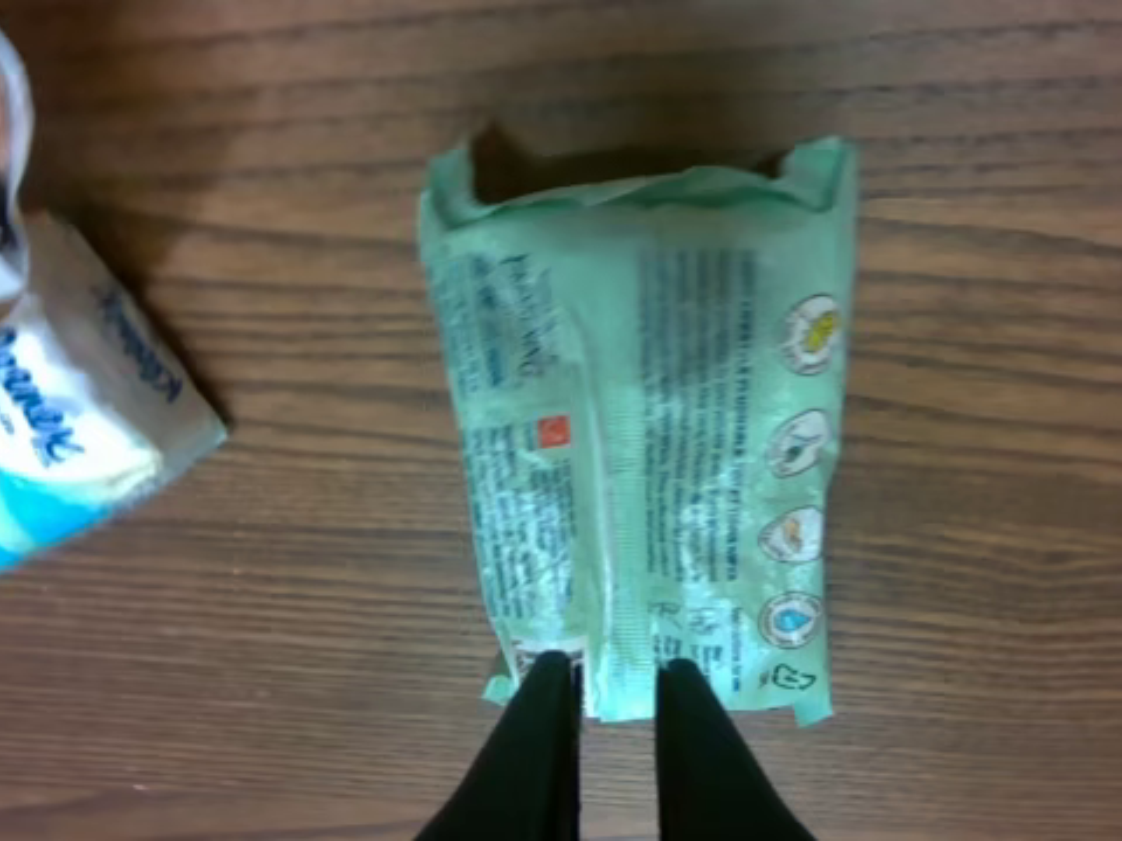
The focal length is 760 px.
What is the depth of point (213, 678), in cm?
19.1
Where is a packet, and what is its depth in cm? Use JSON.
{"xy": [641, 295], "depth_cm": 11.5}
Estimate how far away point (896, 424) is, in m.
0.15
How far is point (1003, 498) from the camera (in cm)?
15.8
